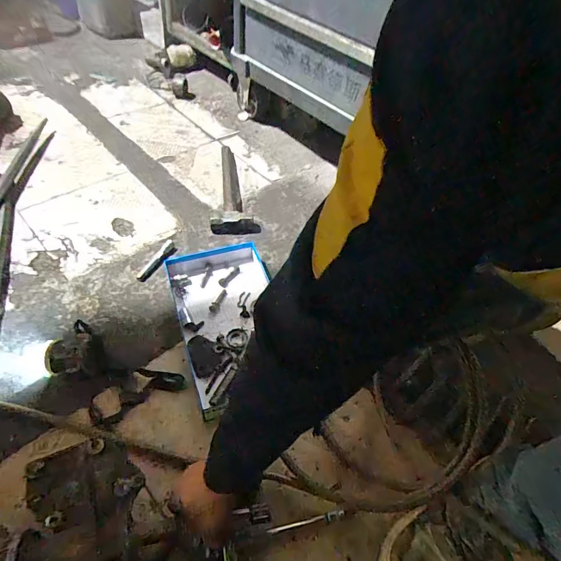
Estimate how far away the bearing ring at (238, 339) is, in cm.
75.3
